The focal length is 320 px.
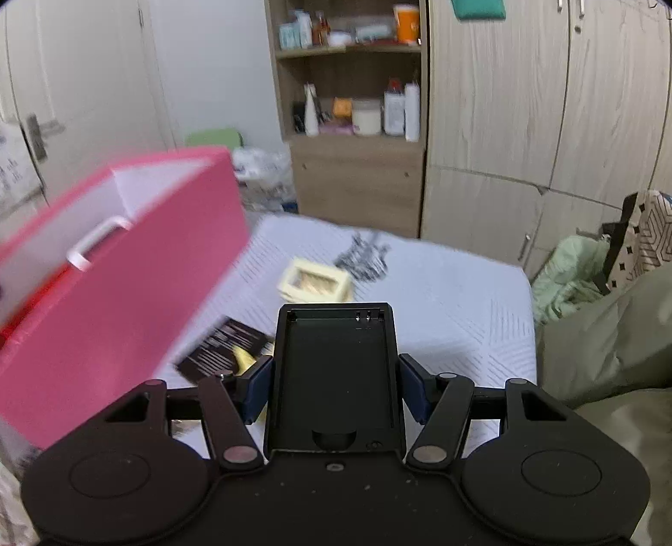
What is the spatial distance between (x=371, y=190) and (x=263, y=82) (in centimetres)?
75.8

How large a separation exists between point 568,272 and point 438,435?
1004mm

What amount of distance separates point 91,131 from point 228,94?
26.94 inches

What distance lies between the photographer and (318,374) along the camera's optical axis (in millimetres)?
113

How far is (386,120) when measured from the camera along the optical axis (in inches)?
37.96

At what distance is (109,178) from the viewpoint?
333 mm

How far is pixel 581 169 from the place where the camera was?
709mm

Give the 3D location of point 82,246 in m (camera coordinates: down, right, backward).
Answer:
(-0.036, -0.300, -0.289)

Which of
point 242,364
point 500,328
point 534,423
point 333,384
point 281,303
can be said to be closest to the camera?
point 534,423

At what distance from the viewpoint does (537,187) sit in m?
0.81

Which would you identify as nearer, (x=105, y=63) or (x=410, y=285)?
(x=410, y=285)

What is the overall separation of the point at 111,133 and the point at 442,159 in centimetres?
142.8

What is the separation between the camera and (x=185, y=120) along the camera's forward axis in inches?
57.53

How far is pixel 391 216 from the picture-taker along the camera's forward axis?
109.6 cm

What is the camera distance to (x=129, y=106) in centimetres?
117.0

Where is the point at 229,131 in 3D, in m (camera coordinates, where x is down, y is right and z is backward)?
(-0.717, -0.529, -1.429)

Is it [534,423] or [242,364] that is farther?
[242,364]

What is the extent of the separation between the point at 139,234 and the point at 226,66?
57.39 inches

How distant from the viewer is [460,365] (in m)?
0.21

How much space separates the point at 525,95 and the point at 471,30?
0.23 metres

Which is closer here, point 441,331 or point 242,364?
point 242,364

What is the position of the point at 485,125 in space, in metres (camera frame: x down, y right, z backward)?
(-0.423, 0.423, -0.763)

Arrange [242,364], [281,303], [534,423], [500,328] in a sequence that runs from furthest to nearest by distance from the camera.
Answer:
[281,303]
[500,328]
[242,364]
[534,423]
